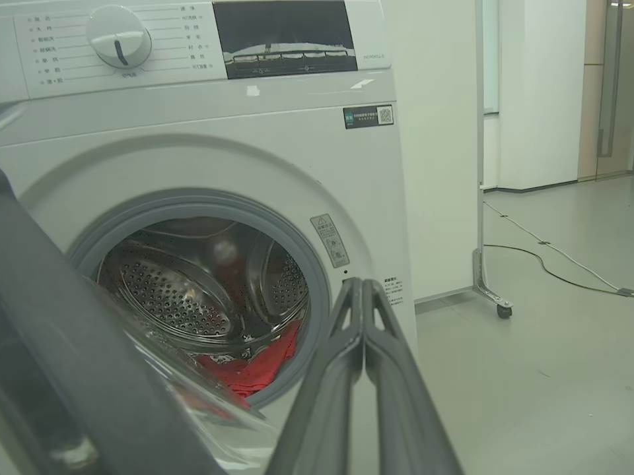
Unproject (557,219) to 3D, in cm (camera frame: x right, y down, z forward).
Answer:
(156.9, -12.4, 193.0)

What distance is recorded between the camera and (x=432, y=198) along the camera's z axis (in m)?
1.052

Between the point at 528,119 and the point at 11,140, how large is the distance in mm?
3079

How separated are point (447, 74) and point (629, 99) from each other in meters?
2.925

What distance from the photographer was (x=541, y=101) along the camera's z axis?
243.7cm

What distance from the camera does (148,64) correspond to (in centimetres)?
31.0

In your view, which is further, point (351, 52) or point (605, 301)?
point (605, 301)

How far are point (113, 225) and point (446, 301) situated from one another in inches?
45.75

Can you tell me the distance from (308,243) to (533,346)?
85.6cm

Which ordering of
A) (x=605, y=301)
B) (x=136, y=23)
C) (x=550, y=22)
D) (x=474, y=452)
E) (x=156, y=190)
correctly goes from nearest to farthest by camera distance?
(x=136, y=23)
(x=156, y=190)
(x=474, y=452)
(x=605, y=301)
(x=550, y=22)

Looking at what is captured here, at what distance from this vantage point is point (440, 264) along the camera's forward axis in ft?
3.690

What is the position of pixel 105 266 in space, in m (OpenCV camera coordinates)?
(-0.268, 0.037, 0.435)

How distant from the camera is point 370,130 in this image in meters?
0.387

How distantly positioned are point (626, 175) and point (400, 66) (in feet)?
10.535

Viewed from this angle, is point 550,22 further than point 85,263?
Yes

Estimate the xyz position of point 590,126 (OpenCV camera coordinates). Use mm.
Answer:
(2388, -983, 2539)

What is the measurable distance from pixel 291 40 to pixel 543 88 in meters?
2.960

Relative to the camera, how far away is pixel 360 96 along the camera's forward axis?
0.370 metres

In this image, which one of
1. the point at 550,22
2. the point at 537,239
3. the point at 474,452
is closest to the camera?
the point at 474,452

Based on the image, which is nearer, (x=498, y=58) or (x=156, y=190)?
(x=156, y=190)

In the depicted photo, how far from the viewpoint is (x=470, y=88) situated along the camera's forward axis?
97.4cm

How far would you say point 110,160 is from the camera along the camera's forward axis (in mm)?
351

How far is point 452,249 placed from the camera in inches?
43.99
